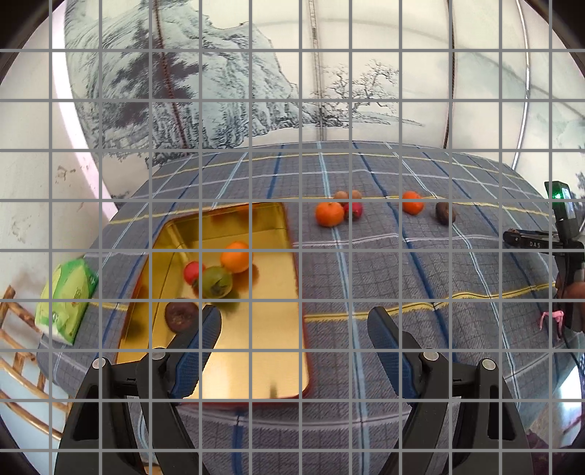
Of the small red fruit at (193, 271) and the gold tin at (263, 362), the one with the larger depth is the small red fruit.
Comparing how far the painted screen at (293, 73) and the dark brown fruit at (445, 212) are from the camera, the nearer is the dark brown fruit.
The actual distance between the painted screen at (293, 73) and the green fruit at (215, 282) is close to 689 millimetres.
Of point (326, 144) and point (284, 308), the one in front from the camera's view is point (284, 308).
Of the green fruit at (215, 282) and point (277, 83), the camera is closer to the green fruit at (215, 282).
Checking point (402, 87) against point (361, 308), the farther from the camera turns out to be point (402, 87).
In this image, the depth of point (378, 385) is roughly 161 millimetres.
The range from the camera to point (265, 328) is 217 millimetres.
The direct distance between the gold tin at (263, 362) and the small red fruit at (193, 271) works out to 131 millimetres.
